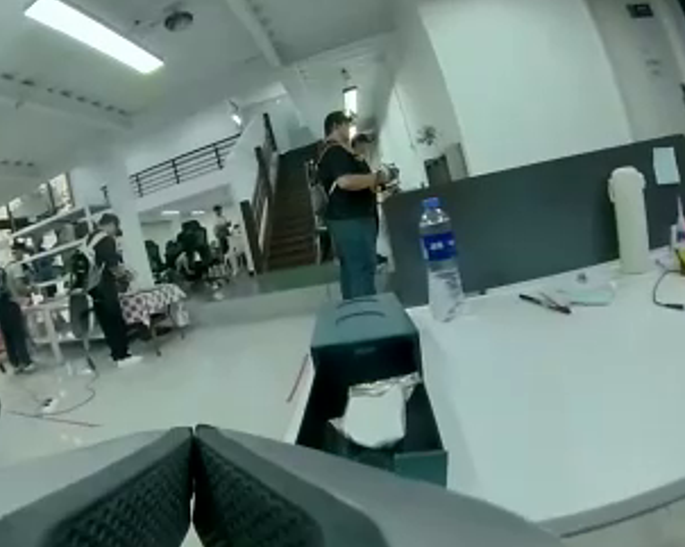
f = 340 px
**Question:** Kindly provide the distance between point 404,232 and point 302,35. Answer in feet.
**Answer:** 10.5 feet.

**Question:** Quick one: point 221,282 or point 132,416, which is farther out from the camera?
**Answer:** Point 221,282.

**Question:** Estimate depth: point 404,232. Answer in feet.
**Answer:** 2.5 feet.

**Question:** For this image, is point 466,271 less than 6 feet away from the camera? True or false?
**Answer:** True.

